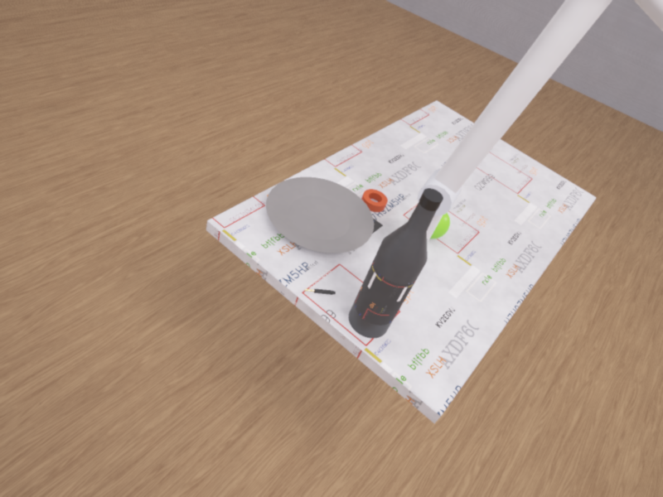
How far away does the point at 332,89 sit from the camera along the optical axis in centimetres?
277.7

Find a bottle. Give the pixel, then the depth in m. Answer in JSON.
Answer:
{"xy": [394, 270], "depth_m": 0.771}

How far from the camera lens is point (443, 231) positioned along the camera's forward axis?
3.559 feet

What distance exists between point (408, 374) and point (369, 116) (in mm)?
2036

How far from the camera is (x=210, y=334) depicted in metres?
1.526

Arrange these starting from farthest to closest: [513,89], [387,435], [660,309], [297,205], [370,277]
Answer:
[660,309] → [387,435] → [297,205] → [370,277] → [513,89]

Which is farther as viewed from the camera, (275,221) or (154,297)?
(154,297)

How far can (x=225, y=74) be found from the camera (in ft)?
8.520

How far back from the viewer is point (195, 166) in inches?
80.27

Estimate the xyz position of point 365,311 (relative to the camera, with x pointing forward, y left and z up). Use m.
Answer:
(0.852, -0.058, -0.106)

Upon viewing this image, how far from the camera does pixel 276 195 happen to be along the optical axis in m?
1.070

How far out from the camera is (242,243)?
3.178 ft

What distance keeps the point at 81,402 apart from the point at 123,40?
1981mm

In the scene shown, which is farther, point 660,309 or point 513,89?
point 660,309

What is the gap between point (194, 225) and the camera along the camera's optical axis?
1.816 metres

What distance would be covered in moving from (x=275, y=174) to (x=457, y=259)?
3.953ft

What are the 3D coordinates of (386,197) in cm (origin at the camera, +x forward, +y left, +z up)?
(115.5, -12.5, 11.6)

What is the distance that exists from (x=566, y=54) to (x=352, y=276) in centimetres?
51.4

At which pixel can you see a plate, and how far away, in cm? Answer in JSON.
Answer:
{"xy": [320, 214], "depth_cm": 107.8}
